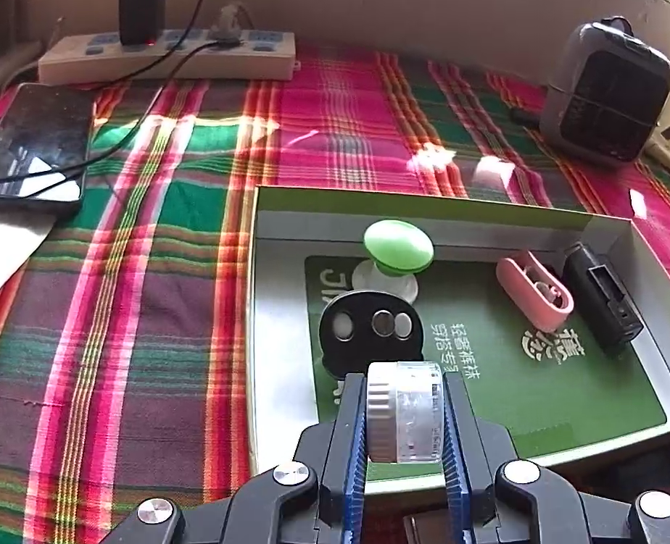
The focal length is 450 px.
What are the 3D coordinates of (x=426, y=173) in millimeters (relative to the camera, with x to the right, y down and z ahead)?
(64, -71, 309)

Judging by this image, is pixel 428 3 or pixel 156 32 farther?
pixel 428 3

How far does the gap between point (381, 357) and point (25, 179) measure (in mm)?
226

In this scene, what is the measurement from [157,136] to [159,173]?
5.1 cm

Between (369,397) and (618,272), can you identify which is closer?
(369,397)

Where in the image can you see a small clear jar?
(404, 411)

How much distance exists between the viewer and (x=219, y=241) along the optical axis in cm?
23.4

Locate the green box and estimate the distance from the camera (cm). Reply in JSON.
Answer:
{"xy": [285, 214], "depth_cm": 22.7}

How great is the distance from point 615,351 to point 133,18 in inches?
18.47

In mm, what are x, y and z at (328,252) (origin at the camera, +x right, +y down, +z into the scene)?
(-4, -10, 238)

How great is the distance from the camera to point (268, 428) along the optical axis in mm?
166

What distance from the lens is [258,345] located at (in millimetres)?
193

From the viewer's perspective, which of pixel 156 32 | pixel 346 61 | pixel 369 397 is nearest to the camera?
pixel 369 397

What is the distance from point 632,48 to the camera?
0.298 meters

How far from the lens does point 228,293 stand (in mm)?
213

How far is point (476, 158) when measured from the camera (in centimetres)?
34.2

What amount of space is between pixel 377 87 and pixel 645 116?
26.6cm

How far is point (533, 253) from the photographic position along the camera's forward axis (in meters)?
0.257

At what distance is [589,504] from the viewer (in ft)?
0.210
